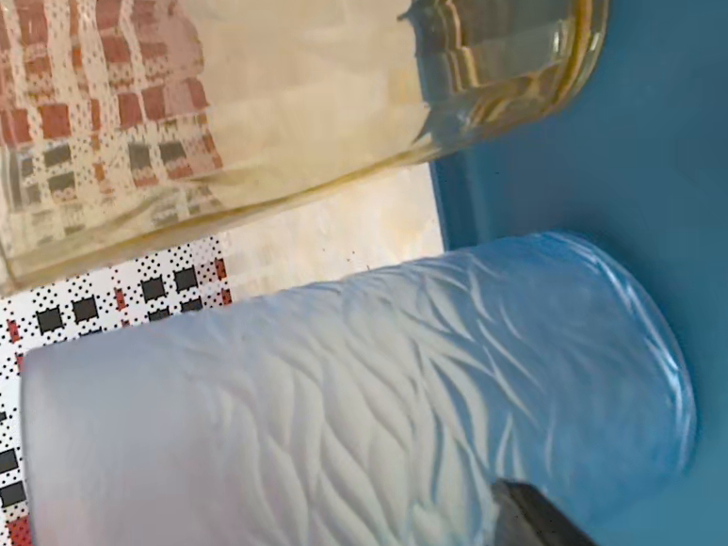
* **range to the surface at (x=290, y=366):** 13.0 centimetres
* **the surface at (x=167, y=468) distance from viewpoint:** 11.3 centimetres
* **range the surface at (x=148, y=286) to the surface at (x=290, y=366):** 52.2 centimetres
